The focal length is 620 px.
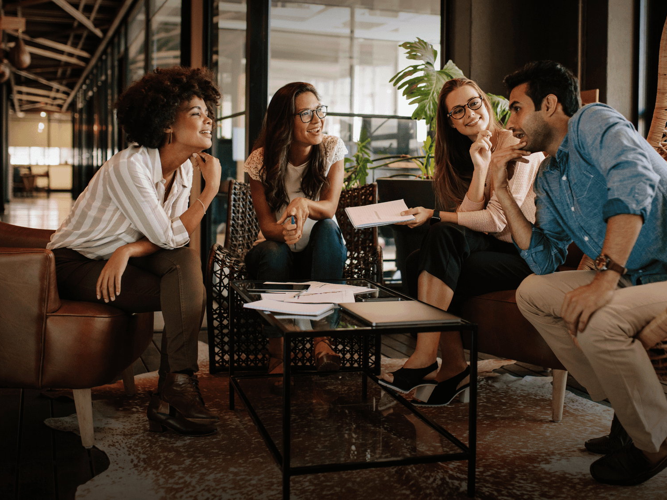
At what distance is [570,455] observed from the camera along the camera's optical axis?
5.41 ft

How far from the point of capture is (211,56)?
14.6ft

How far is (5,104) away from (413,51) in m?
14.4

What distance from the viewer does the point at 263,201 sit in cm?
252

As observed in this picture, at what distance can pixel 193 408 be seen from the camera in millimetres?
1830

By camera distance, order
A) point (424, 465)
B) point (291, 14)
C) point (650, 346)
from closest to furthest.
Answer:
1. point (650, 346)
2. point (424, 465)
3. point (291, 14)

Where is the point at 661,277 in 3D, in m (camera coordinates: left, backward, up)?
(-0.80, -1.46, -0.07)

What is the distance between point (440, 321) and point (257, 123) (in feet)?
8.73

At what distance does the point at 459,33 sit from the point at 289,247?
2.09 meters

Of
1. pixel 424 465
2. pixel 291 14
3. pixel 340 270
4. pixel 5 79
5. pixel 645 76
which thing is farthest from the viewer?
pixel 5 79

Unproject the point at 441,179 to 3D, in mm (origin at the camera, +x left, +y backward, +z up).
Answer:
(-430, -2438, 281)

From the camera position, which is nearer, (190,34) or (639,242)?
(639,242)

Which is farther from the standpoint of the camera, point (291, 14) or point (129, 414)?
point (291, 14)

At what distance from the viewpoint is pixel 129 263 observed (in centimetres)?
199

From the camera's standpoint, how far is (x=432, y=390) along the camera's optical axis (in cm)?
207

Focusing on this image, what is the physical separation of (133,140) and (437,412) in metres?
1.34

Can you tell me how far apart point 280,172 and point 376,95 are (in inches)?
78.6

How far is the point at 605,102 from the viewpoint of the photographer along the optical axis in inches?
116

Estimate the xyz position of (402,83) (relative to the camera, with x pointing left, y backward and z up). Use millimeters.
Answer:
(-388, -3448, 935)

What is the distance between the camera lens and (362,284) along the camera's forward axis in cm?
206

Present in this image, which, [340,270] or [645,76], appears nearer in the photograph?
[340,270]

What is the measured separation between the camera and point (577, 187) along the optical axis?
1.58 m

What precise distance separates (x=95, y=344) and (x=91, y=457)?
0.30m
